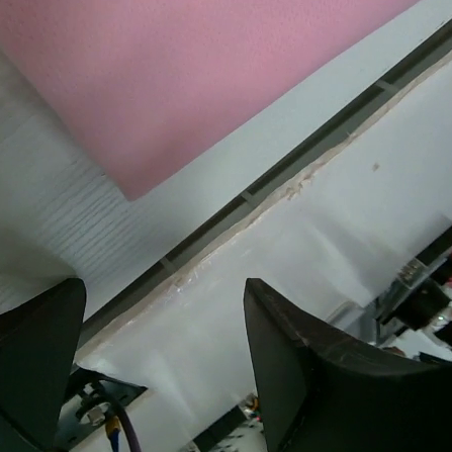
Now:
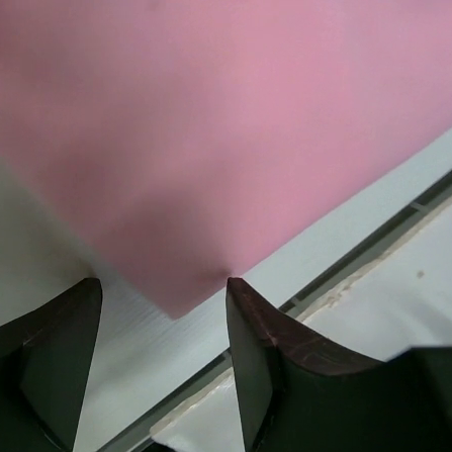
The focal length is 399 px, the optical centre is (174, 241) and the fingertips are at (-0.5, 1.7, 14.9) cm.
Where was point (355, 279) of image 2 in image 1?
[317, 167]
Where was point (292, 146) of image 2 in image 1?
out of view
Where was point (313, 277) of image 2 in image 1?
[273, 164]
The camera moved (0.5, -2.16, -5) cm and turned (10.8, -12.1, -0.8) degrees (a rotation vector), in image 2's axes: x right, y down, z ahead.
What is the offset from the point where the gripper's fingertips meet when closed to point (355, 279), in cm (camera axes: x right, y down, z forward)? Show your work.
Match in image 1: (317, 167)
Lens distortion: small
Corrected for the turn = (317, 167) rotated by (-10.8, 12.1, 0.8) degrees = (419, 242)
Parallax in x = 419 − 355 = 64 px
Pixels from centre = 419 − 174 = 245 px
Depth = (focal length × move right − pixels from centre × move ahead) / parallax = (399 × 0.5 − 245 × (-5)) / 64 = (199.5 − (-1225)) / 64 = 1424.5 / 64 = 22.3 cm
Right of the camera = (x − centre x) × depth / focal length = (355 − 174) × 22.3 / 399 = 10.1 cm
Down from the camera = (y − centre y) × depth / focal length = (279 − 241) × 22.3 / 399 = 2.1 cm
From the fingertips = (right, down, depth) − fingertips = (10.1, 2.1, 22.3) − (-0.5, 1.7, 14.9) = (10.6, 0.4, 7.4) cm
Between the fingers? no
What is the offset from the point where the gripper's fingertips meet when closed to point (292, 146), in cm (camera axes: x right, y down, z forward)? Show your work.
Match in image 1: out of view, so can't triangulate
Depth ≈ 15.3 cm
Right of the camera = (x − centre x) × depth / focal length = (292 − 174) × 15.3 / 399 = 4.5 cm
Down from the camera = (y − centre y) × depth / focal length = (146 − 241) × 15.3 / 399 = -3.6 cm
From the fingertips = (right, down, depth) − fingertips = (4.5, -3.6, 15.3) − (-0.5, 1.7, 14.9) = (5.0, -5.3, 0.4) cm
Between the fingers? no
